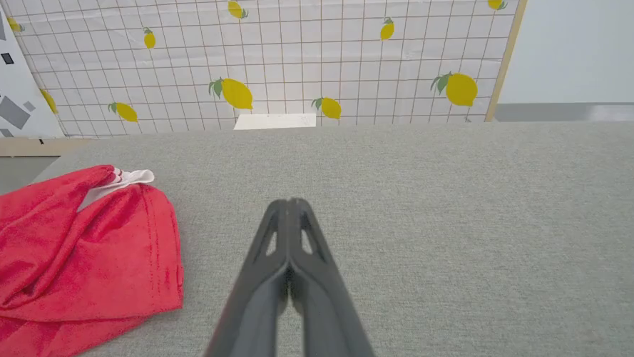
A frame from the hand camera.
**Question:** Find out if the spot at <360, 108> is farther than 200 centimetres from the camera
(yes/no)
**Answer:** No.

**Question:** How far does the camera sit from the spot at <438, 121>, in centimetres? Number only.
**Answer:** 100.9

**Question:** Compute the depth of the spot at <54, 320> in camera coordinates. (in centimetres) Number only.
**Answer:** 20.0

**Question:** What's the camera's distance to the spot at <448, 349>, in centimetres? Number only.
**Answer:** 21.7

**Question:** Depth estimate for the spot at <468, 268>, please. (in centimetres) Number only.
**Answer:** 26.3

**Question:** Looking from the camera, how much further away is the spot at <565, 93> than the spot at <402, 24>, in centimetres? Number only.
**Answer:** 30.5

